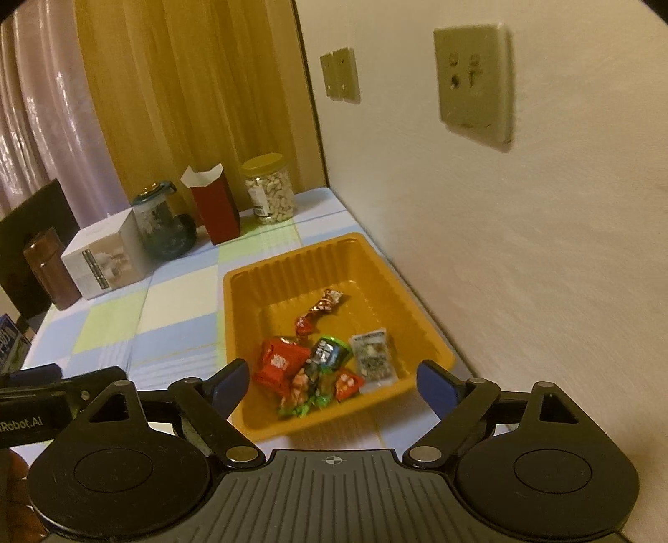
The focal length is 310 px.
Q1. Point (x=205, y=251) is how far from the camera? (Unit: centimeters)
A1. 64.4 centimeters

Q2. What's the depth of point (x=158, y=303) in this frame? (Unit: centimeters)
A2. 53.6 centimeters

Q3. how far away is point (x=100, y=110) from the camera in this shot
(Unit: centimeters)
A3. 48.8 centimeters

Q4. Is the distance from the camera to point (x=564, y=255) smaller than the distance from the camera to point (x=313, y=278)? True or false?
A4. true

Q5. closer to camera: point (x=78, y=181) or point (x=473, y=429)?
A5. point (x=473, y=429)

